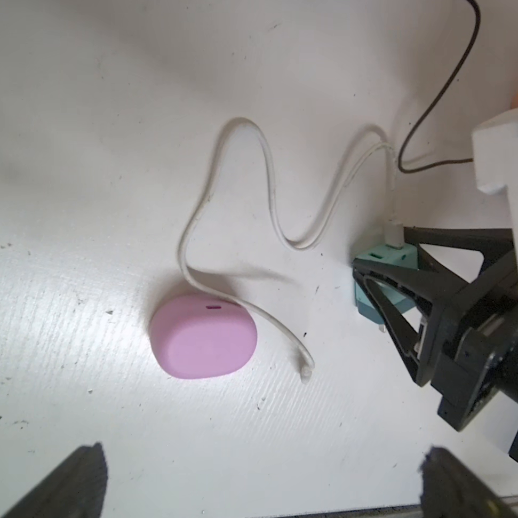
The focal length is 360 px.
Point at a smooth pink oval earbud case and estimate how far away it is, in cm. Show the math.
Position in the image: (202, 329)
Endpoints: (151, 342), (255, 328)
Apparent size = sqrt((255 - 151)**2 + (342 - 328)**2) = 105 px
True size ~ 5.7 cm
Depth = focal length * true size / apparent size = 360 * 5.7 / 105 = 19.5 cm
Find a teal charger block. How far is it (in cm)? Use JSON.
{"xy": [387, 252], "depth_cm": 25.4}
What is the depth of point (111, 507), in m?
0.223
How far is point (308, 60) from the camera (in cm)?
19.7
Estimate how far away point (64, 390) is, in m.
0.188
